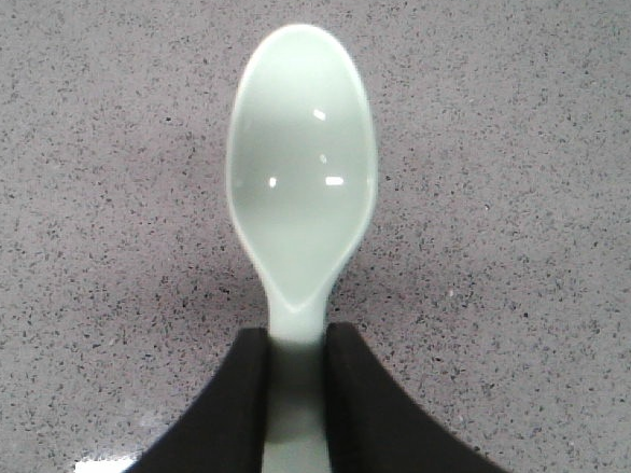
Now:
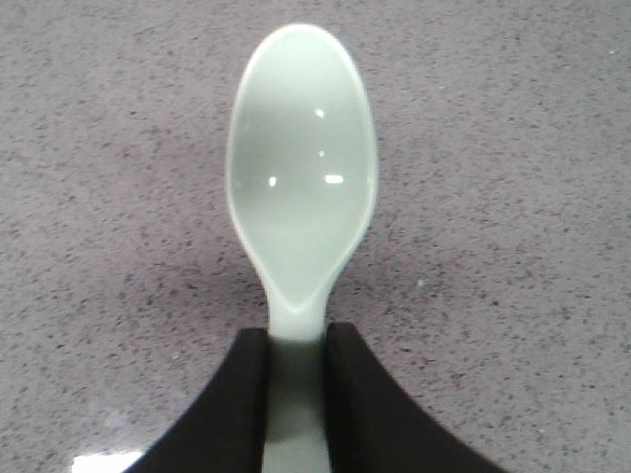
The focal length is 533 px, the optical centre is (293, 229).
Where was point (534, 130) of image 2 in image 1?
[563, 145]
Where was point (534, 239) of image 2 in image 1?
[563, 252]
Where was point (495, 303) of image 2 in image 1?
[526, 314]
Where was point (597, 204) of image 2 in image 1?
[625, 218]
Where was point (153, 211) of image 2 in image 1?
[188, 216]
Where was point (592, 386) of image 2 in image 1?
[622, 400]
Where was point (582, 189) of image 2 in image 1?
[610, 203]
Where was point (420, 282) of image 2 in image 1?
[451, 292]
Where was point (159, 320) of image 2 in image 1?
[193, 323]
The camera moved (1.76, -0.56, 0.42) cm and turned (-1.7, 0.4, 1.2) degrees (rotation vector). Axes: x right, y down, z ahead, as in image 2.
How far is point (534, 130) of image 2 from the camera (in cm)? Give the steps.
Match in image 1: (563, 145)
Lens distortion: small
With the camera's turn undone = (563, 145) rotated by (1.7, -0.4, -1.2) degrees = (558, 123)
Shift in x = 558 - 534 = 24 px
Pixels from centre = 558 - 293 = 265 px
Depth = (focal length * move right - pixels from centre * move ahead) / shift = (533 * 1.76 - 265 * 0.42) / 24 = (938.08 - 111.3) / 24 = 826.78 / 24 = 34.4 cm
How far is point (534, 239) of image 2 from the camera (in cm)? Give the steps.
Match in image 1: (563, 252)
Lens distortion: small
With the camera's turn undone = (563, 252) rotated by (1.7, -0.4, -1.2) degrees = (558, 231)
Shift in x = 558 - 534 = 24 px
Pixels from centre = 558 - 293 = 265 px
Depth = (focal length * move right - pixels from centre * move ahead) / shift = (533 * 1.76 - 265 * 0.42) / 24 = (938.08 - 111.3) / 24 = 826.78 / 24 = 34.4 cm
